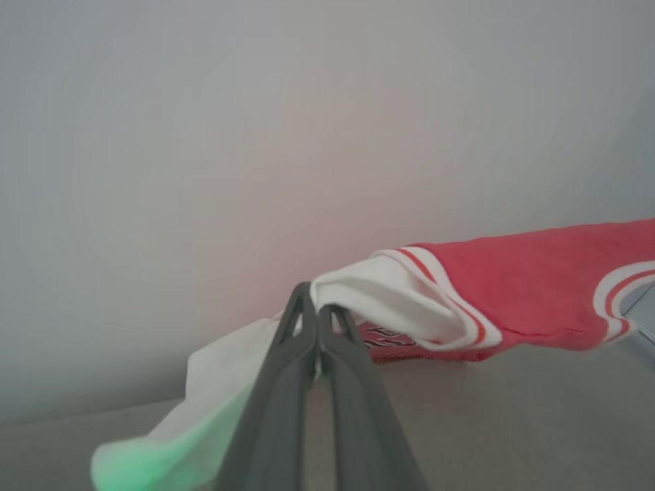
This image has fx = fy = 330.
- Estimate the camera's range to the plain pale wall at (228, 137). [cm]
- 31.9 centimeters
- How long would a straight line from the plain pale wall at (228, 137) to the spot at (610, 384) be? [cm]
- 70.3 centimeters
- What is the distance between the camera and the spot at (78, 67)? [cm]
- 25.0 centimeters
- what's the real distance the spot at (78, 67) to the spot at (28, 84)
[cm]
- 3.9 centimeters
